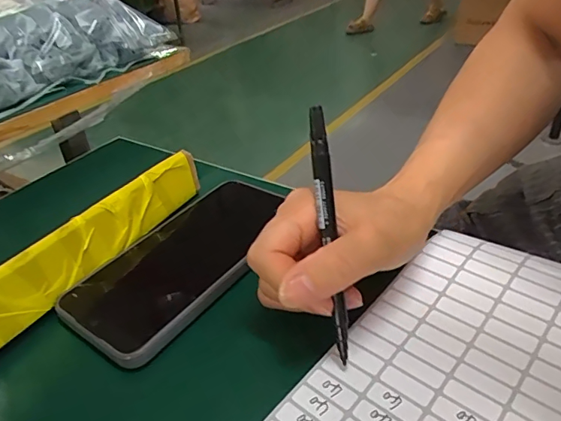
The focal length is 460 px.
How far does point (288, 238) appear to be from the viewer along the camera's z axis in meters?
0.232

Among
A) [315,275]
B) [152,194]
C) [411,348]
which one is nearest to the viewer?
[315,275]

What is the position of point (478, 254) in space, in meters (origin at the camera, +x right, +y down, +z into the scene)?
(0.124, 0.028, 0.296)

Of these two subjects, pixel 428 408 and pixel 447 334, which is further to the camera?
pixel 447 334

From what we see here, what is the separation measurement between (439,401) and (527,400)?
40 millimetres

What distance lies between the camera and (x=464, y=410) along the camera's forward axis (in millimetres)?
215

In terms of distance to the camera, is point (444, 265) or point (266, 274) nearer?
point (266, 274)

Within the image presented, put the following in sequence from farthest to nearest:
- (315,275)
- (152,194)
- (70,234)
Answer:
(152,194), (70,234), (315,275)

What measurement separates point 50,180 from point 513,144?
1.247 ft

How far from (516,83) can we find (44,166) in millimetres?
381

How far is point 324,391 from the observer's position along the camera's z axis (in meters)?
0.227

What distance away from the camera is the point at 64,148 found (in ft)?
1.369

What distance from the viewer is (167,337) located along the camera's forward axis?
0.250 meters

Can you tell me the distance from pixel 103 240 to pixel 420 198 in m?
0.198

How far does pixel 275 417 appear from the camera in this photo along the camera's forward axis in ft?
0.712

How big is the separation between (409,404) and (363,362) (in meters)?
0.030

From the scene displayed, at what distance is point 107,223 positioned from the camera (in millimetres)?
294

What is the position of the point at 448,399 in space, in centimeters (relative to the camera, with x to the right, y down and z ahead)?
(7.9, 8.8, 22.0)

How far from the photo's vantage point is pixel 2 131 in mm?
358

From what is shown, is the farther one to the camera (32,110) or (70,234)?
(32,110)

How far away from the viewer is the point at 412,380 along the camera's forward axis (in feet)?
0.754

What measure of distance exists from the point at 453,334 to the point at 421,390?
4.2cm

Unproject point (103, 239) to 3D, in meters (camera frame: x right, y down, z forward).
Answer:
(-0.113, 0.018, 0.292)
